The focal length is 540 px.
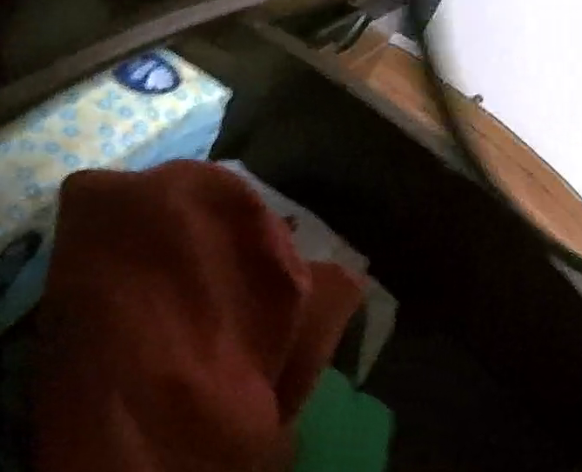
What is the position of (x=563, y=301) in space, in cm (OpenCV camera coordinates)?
(9.9, 1.6, 17.4)

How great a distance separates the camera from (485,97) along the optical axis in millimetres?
1805

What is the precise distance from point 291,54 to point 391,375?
0.122 meters

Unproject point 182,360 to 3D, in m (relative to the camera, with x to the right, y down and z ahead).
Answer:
(-0.019, 0.022, 0.092)

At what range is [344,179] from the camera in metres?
0.201

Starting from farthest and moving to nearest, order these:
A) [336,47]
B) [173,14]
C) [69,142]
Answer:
[336,47]
[69,142]
[173,14]

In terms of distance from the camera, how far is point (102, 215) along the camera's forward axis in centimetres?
10.4

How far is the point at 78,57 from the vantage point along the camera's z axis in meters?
0.096

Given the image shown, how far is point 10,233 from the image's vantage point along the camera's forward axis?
12.5cm

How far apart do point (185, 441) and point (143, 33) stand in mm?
88

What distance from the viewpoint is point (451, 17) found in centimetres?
170.5

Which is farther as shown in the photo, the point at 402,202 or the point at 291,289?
the point at 402,202

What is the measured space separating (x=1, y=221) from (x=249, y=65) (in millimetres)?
110

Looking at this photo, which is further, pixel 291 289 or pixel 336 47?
pixel 336 47

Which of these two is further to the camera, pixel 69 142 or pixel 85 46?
pixel 69 142

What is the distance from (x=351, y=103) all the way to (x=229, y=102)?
52mm

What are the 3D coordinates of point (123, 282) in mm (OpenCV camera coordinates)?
(-32, 9, 98)

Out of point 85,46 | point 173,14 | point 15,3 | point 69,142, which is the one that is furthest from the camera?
point 69,142

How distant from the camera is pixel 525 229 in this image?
0.171m

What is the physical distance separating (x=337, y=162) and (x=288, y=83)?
0.111ft

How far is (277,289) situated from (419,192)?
9.3cm

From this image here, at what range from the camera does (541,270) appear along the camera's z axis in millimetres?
174

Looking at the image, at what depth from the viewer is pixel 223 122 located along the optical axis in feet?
0.706
